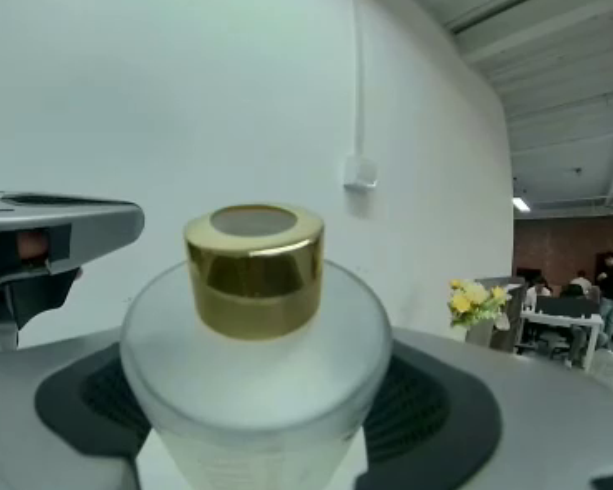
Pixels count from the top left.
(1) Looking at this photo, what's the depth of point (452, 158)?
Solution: ~109.4 cm
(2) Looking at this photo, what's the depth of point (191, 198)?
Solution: ~44.5 cm
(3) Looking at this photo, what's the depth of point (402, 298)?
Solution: ~89.1 cm
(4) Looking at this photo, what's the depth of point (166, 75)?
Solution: ~37.7 cm
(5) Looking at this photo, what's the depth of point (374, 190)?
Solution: ~75.1 cm
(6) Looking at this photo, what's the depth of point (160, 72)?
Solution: ~36.8 cm
